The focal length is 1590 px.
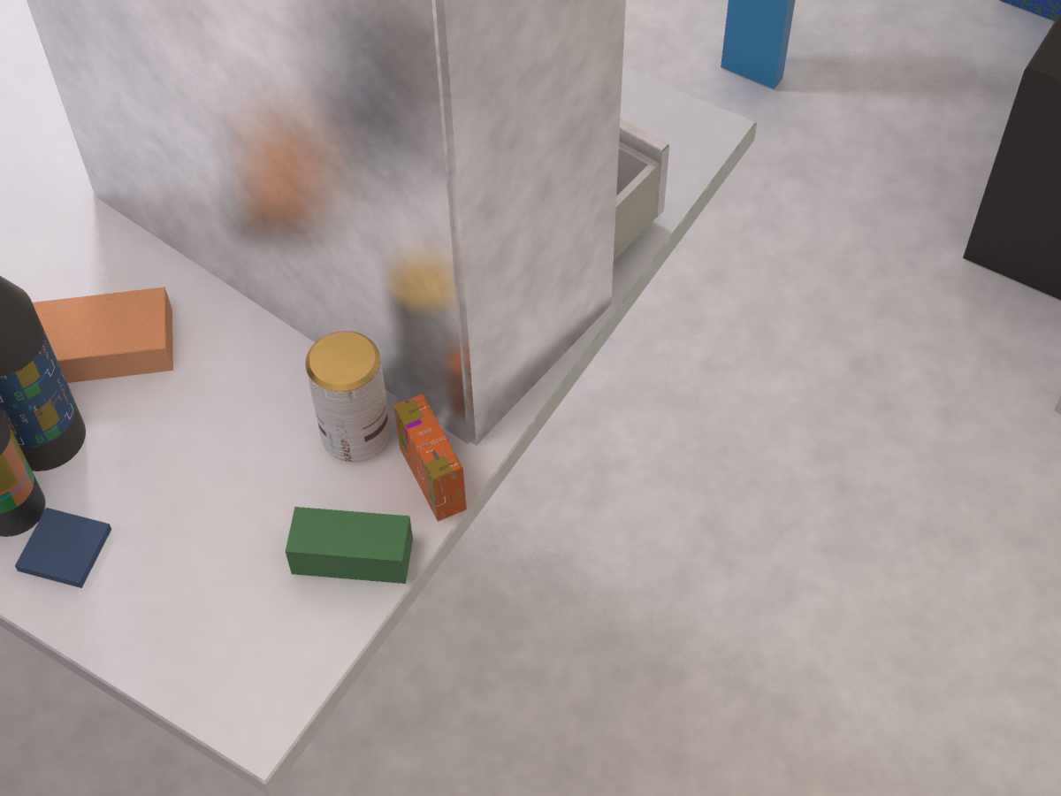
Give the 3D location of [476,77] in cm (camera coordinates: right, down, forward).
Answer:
(-3.9, -22.9, 113.7)

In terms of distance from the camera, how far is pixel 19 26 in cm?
182.8

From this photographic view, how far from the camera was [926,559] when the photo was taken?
228.7cm

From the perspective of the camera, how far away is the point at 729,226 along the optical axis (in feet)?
8.693

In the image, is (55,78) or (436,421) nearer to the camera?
(436,421)

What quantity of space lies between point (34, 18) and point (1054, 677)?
1.556 meters

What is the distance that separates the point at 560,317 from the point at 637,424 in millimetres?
947

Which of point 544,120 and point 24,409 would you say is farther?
point 24,409

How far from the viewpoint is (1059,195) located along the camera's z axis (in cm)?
239.2

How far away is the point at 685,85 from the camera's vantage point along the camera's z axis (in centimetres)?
284.0

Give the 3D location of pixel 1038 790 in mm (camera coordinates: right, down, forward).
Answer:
(666, 514, 2089)

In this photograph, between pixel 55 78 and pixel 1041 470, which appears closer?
pixel 55 78

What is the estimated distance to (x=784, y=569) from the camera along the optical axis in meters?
2.281

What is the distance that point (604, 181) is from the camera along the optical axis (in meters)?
1.416

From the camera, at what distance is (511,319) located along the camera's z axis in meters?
1.408

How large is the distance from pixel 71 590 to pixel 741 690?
3.471ft

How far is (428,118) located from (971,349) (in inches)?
61.10

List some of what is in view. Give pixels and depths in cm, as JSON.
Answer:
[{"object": "box", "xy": [110, 333], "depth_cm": 152.5}, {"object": "block", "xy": [349, 545], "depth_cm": 138.6}]
